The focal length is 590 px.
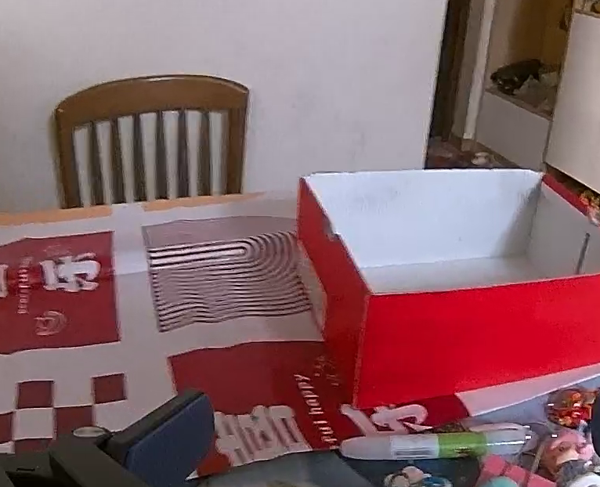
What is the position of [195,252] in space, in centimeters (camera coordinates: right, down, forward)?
(-11.3, 0.9, 62.9)

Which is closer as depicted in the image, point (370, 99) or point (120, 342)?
point (120, 342)

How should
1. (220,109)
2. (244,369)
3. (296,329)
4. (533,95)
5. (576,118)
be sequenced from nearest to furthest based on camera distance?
(244,369)
(296,329)
(220,109)
(576,118)
(533,95)

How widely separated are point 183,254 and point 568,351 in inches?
15.72

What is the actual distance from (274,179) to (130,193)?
373mm

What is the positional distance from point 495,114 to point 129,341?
3.002 m

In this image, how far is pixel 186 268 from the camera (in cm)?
60.1

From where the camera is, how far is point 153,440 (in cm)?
11.1

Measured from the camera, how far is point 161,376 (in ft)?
1.512

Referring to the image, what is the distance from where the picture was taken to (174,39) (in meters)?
1.263

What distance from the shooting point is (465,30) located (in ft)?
10.296

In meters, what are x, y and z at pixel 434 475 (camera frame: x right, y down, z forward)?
(0.089, 0.162, 0.377)

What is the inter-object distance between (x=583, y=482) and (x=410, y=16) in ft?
4.299

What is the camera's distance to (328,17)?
1349 mm

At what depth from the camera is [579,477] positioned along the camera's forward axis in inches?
13.16

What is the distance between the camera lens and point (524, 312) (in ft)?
1.390

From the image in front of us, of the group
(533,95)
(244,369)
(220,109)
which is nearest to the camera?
(244,369)

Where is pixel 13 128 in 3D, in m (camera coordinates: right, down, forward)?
(-0.672, -0.261, 1.229)

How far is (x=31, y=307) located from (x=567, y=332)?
496 mm

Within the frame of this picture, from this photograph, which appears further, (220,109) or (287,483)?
(220,109)

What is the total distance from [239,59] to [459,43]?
226.4cm

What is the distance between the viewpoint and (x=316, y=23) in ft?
4.427

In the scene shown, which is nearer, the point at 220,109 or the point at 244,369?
the point at 244,369
